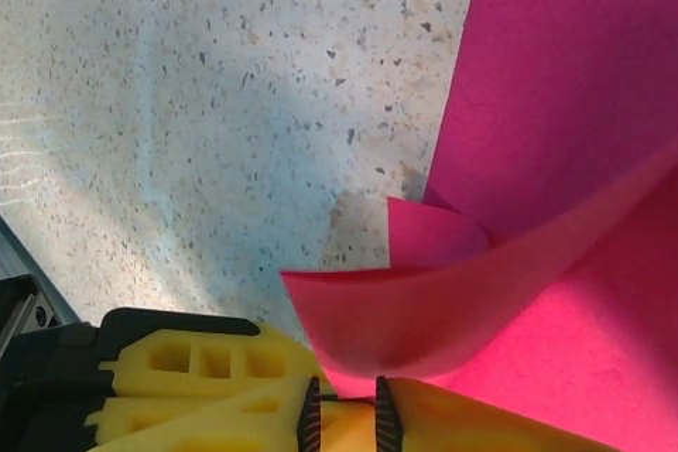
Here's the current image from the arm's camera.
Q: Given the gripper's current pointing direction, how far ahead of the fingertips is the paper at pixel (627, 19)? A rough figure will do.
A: Roughly 3 cm.
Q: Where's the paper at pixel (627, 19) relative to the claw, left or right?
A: Right.
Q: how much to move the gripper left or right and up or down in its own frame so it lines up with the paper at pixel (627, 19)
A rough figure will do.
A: Right: 5 cm, then up: 6 cm.
